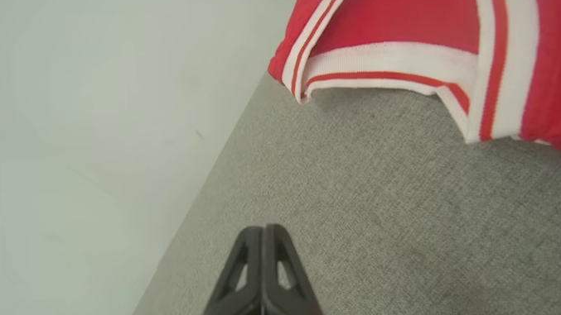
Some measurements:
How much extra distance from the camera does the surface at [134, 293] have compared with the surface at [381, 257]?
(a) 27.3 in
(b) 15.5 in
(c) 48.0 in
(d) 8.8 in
(b) 15.5 in
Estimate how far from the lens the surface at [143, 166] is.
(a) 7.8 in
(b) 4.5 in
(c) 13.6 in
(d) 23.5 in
(d) 23.5 in
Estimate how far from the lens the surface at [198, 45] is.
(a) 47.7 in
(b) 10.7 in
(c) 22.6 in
(c) 22.6 in
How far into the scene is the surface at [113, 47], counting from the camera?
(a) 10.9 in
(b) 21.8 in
(b) 21.8 in
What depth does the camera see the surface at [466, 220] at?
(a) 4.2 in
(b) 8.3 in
(b) 8.3 in
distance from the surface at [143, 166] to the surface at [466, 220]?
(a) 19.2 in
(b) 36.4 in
(a) 19.2 in
